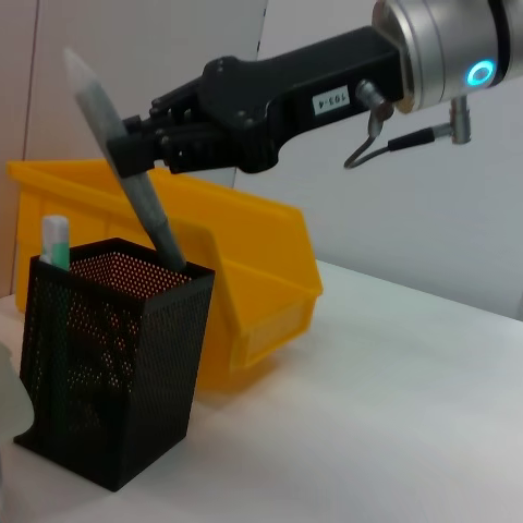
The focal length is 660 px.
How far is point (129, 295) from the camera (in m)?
0.319
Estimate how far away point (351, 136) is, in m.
0.857
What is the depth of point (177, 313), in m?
0.350
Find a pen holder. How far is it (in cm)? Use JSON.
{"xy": [114, 329], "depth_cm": 32.8}
